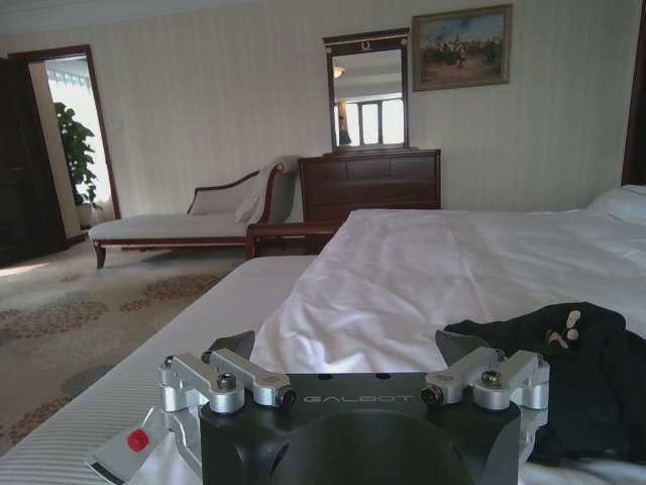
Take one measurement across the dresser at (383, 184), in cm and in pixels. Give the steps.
True span ≈ 112.4 cm
Opposite edges: (301, 187), (439, 182)
Apparent span = √((439 - 301)² + (187 - 182)²) = 138 px
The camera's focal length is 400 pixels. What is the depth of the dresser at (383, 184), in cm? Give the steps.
Distance = focal length · true span / apparent span = 400 · 112.4 / 138 = 325.8 cm
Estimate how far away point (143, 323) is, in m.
2.320
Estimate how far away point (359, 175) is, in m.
3.268
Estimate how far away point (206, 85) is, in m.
3.759
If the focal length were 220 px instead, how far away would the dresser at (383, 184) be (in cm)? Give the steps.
Distance = focal length · true span / apparent span = 220 · 112.4 / 138 = 179.2 cm
